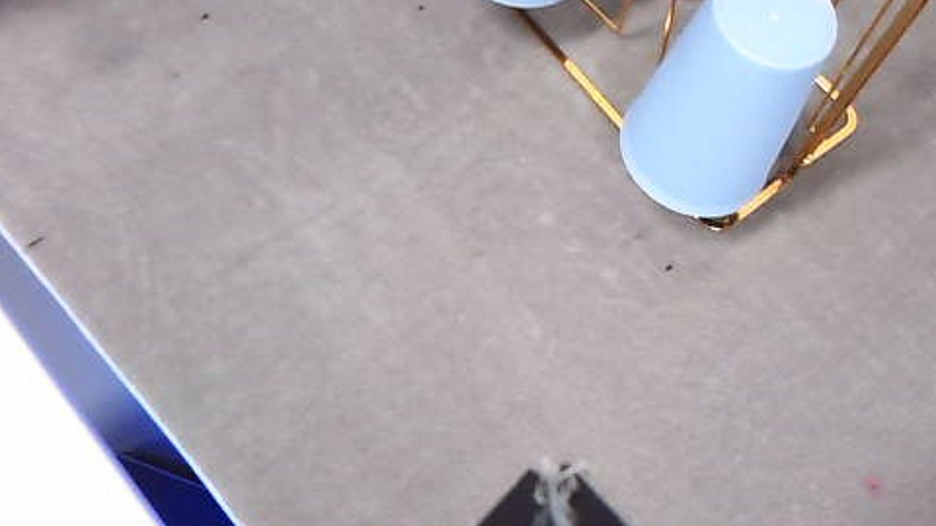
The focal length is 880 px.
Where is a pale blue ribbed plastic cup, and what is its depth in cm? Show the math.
Pixel: (706, 129)
Edges: (668, 55), (794, 121)
Size in pixels = √((794 - 668)² + (121 - 55)²) = 142 px
True size ≈ 6.5 cm
Distance from the camera = focal length · true size / size in pixels = 880 · 6.5 / 142 = 40.3 cm
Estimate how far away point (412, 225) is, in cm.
47.8
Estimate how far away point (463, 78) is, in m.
0.511
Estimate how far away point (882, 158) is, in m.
0.533
